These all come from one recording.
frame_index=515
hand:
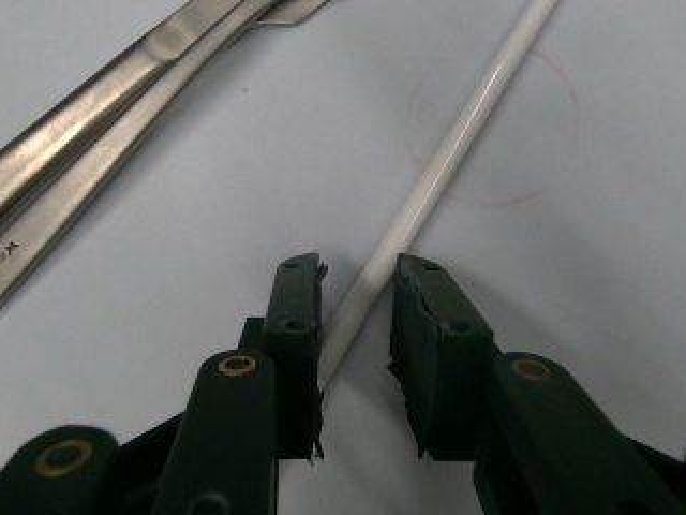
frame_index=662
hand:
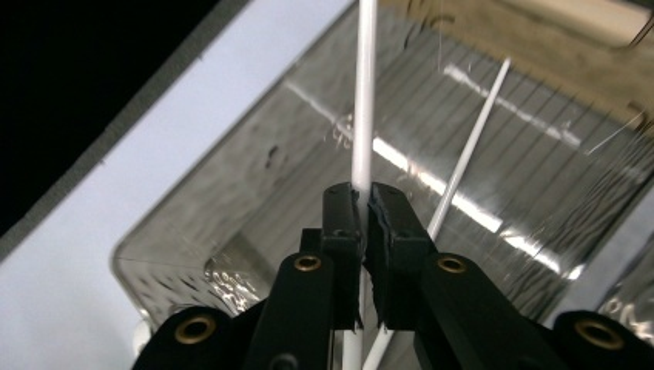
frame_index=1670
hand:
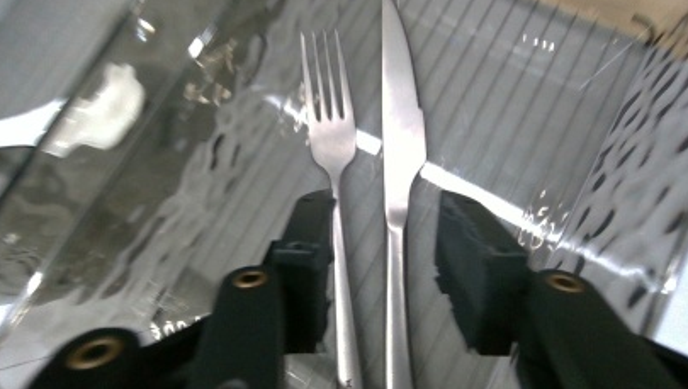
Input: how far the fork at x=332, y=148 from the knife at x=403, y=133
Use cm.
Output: 3.6 centimeters
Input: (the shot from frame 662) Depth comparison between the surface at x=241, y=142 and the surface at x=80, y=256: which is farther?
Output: The surface at x=80, y=256
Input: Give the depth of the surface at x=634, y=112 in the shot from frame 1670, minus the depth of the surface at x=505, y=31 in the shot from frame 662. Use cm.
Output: -5.8 centimeters
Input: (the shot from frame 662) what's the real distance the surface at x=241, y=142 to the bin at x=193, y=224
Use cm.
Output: 5.8 centimeters
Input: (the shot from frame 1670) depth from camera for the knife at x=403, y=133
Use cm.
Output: 18.1 centimeters
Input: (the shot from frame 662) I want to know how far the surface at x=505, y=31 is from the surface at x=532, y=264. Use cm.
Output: 14.9 centimeters
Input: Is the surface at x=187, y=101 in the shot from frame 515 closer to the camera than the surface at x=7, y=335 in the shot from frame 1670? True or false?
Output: True
